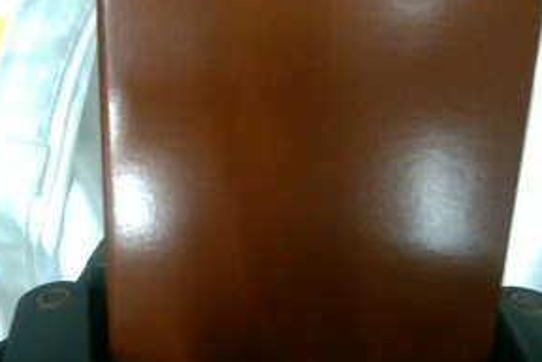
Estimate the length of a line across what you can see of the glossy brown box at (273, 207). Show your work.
Actual size: about 6.1 cm
Endpoints: (106, 207), (512, 207)
Apparent size = 512 - 106 = 406 px
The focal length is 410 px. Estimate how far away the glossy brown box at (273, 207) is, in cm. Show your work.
Distance = focal length * actual size / apparent size = 410 * 6.1 / 406 = 6.2 cm
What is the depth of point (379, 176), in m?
0.061
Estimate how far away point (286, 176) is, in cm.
6.2
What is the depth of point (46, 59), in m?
0.159
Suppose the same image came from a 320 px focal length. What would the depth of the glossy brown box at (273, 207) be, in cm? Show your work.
Distance = focal length * actual size / apparent size = 320 * 6.1 / 406 = 4.8 cm
